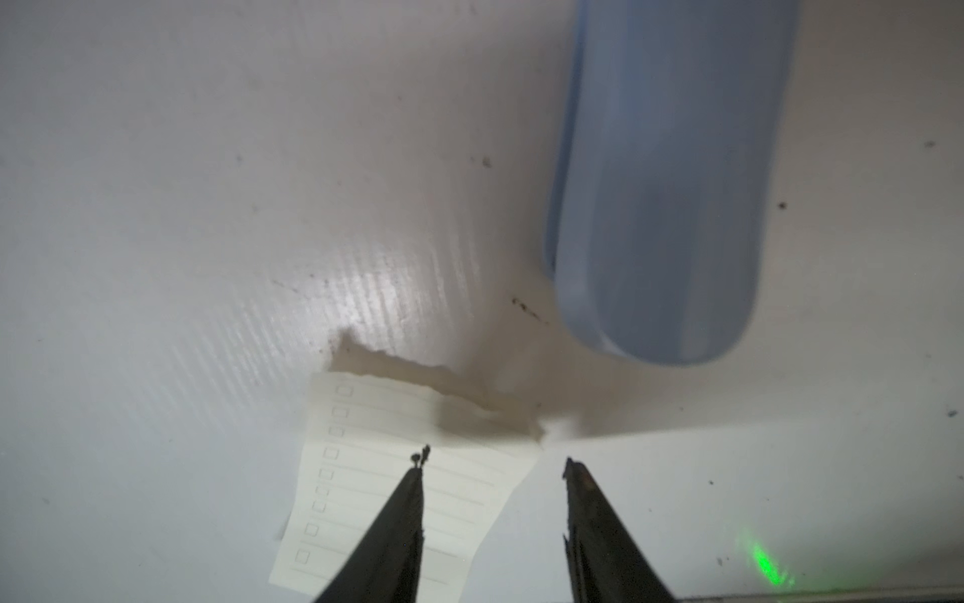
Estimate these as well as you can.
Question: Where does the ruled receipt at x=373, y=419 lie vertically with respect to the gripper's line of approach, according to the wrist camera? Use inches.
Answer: Up by 0.3 inches.

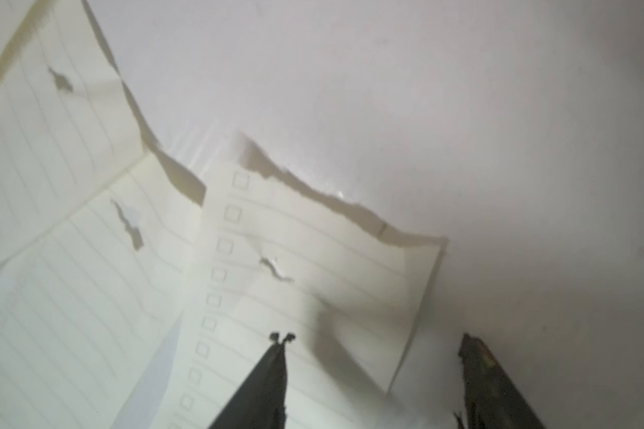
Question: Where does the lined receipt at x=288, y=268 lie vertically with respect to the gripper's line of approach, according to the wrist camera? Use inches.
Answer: Up by 0.6 inches.

